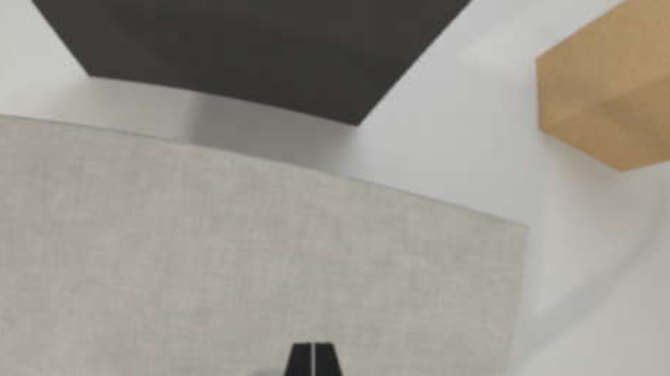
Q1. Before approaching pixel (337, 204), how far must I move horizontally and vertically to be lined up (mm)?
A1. 16 mm to the right, 3 mm up

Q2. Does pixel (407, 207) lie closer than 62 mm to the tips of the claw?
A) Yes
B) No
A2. B)

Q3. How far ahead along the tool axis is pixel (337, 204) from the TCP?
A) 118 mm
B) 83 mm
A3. A)

